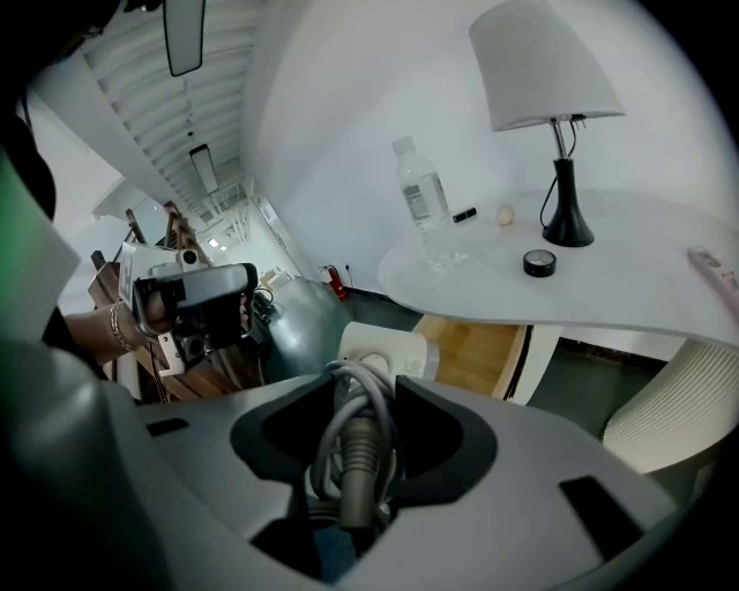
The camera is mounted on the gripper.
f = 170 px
> What's the z-distance of point (402, 161) from the camera? (in feet) Digits only.
0.7
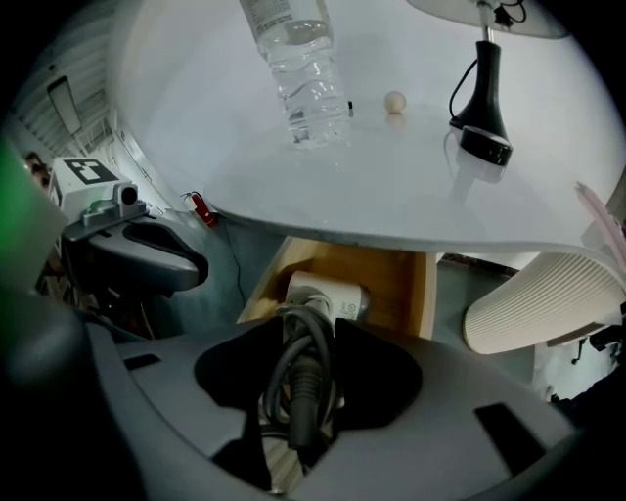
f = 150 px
> What's the z-distance of point (437, 176) from the camera? (in feet) Digits only.
0.2
